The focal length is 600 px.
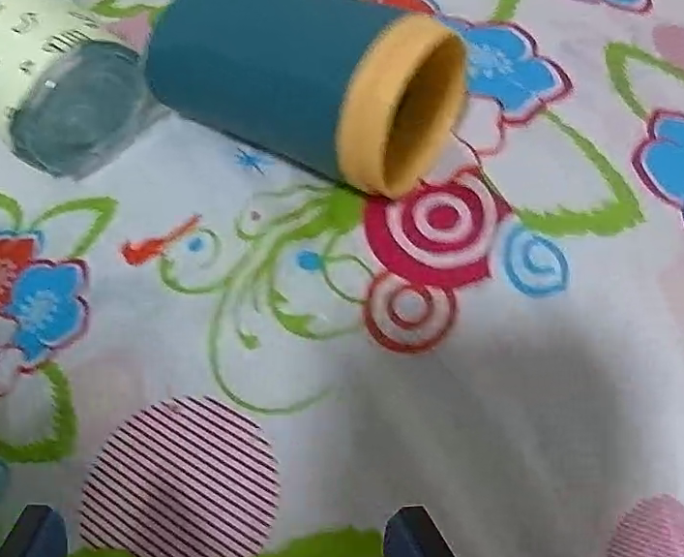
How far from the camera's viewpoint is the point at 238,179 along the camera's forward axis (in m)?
0.219

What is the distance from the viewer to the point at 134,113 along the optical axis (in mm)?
228

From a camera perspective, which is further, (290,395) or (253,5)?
(253,5)

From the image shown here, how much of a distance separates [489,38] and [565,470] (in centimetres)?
19.8

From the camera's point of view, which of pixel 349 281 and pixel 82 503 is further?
pixel 349 281

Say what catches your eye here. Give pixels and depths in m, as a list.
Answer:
- pale label [13,45]: 0.186 m

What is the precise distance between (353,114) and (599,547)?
0.140 meters

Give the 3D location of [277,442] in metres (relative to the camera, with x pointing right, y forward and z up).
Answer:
(-0.018, 0.163, -0.046)

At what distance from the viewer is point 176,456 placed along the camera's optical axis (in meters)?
0.161

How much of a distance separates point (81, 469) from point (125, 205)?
0.338 feet

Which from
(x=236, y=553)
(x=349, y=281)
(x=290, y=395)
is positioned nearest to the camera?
(x=236, y=553)

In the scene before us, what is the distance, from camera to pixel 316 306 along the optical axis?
7.36 inches

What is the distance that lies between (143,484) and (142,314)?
0.058m

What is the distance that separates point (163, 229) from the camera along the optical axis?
20.8cm

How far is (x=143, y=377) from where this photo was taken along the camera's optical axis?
0.577 feet

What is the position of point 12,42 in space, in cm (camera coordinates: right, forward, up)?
(-11.7, 18.6, 9.4)

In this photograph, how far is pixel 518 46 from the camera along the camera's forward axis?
259 mm

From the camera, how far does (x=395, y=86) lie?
0.547 ft
